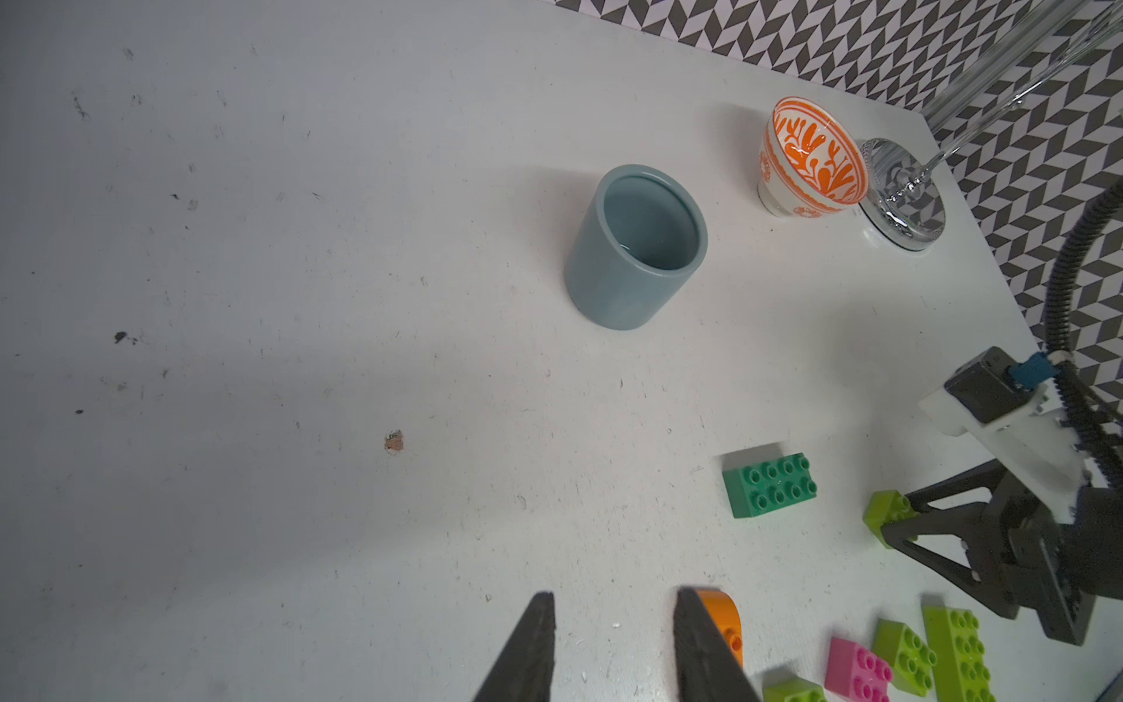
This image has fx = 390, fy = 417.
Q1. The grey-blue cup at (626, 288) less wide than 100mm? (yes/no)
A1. yes

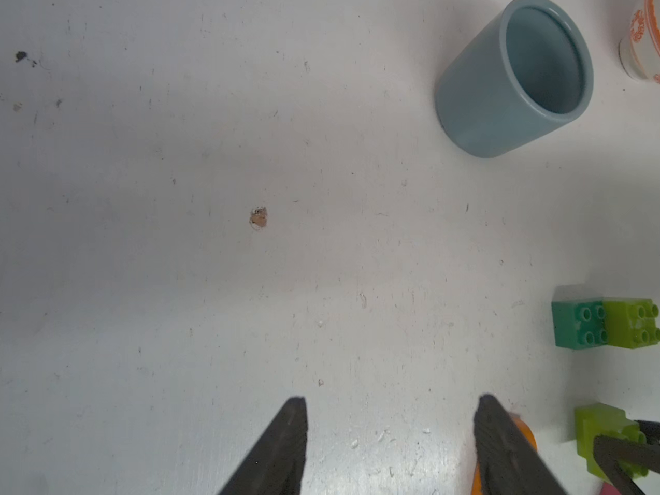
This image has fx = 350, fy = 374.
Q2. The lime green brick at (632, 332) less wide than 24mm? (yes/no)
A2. no

